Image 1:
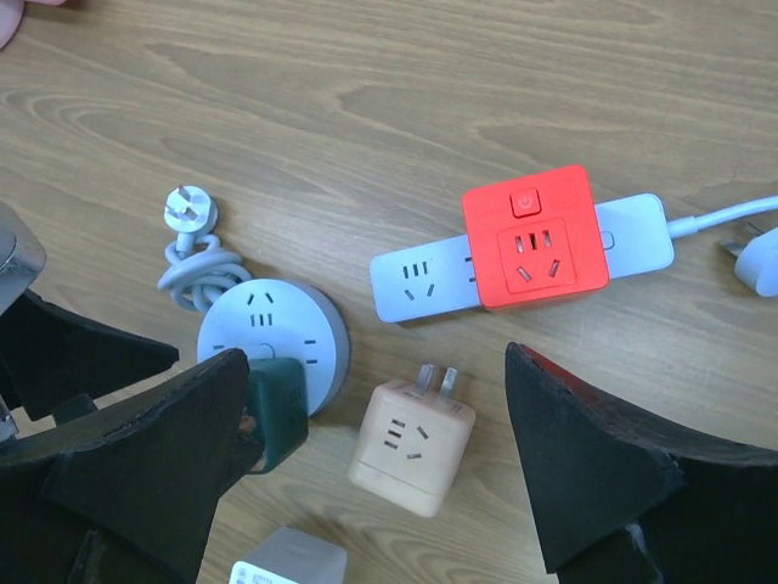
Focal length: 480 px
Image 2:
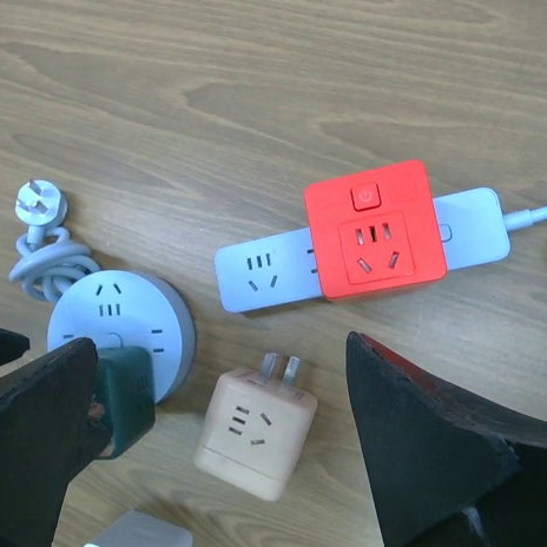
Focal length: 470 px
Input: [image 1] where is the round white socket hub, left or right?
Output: Left.
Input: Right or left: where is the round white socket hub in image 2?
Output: Left.
